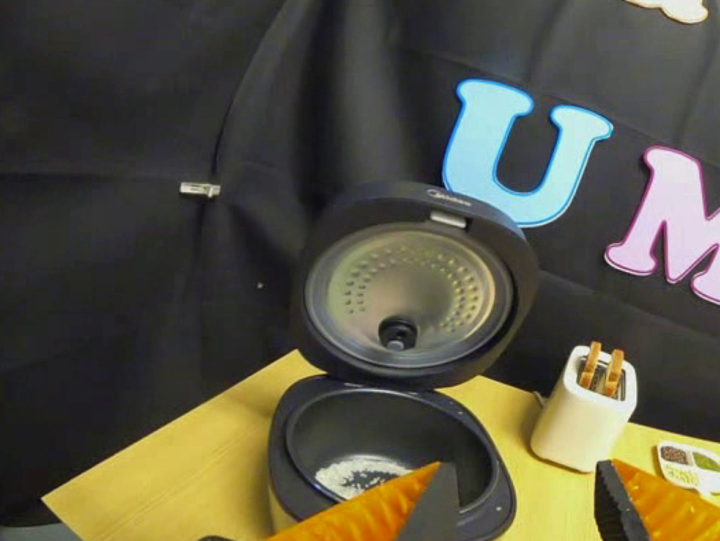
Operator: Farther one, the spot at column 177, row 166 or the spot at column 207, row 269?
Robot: the spot at column 207, row 269
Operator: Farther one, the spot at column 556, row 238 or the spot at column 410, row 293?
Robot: the spot at column 556, row 238
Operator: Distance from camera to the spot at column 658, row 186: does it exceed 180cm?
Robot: no
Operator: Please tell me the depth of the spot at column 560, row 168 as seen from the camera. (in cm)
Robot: 80cm
